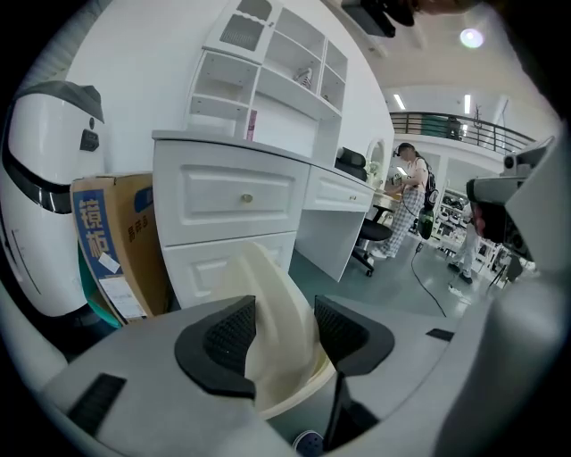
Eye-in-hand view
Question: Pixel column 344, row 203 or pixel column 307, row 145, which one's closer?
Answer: Pixel column 344, row 203

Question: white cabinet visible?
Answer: Yes

